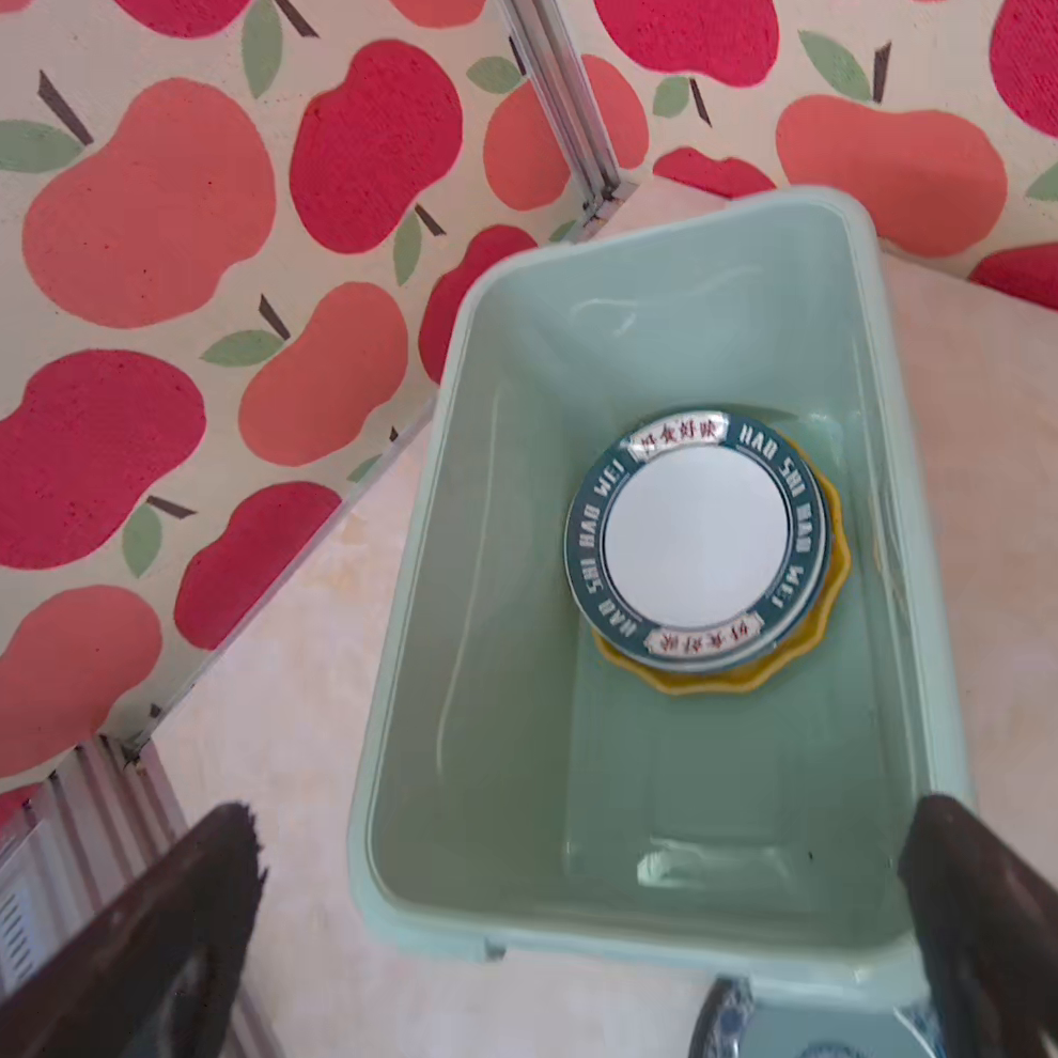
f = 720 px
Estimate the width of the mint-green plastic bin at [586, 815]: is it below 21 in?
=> Yes.
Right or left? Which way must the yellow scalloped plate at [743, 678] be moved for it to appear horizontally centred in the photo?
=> Left.
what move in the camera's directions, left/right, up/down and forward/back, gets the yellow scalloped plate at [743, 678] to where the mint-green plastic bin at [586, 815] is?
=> 3.9 in left, then 3.5 in down, then 0.6 in forward.
